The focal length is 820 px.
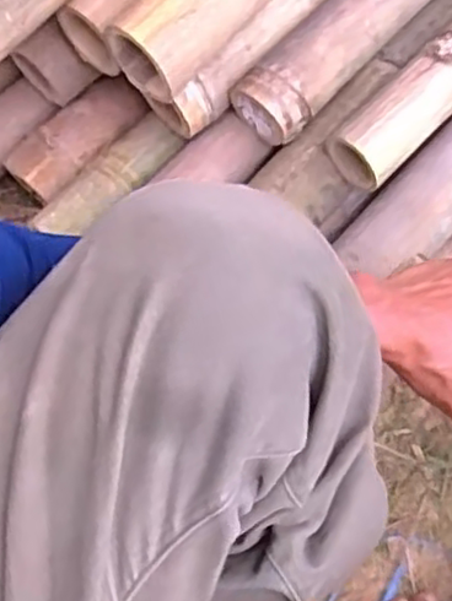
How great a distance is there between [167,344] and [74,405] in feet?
0.14

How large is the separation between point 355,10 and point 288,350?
461 millimetres

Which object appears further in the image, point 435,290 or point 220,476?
point 435,290

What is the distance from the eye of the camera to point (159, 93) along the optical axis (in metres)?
0.64

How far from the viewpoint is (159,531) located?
308 mm

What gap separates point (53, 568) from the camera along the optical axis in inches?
12.04

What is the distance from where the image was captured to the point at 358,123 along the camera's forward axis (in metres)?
0.64

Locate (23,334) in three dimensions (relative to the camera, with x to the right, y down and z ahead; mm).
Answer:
(-74, 13, 316)

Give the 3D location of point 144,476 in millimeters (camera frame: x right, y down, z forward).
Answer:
(-29, 64, 302)

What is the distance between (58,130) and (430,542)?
19.04 inches

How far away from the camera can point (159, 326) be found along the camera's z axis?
0.932 feet

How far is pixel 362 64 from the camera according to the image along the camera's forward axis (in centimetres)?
68.6

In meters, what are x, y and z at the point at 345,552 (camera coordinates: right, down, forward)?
(0.052, 0.109, 0.353)

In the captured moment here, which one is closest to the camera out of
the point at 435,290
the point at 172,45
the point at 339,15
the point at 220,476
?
the point at 220,476

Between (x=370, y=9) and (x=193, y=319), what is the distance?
476 millimetres

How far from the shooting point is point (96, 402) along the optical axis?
296mm

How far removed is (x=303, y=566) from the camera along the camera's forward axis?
1.110 ft

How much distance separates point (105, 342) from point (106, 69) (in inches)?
17.94

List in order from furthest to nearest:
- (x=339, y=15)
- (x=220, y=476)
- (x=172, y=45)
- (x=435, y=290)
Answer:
(x=339, y=15), (x=172, y=45), (x=435, y=290), (x=220, y=476)

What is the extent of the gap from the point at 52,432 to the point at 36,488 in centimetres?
2.2

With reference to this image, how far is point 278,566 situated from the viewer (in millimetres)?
336

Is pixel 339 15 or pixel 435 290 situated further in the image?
pixel 339 15
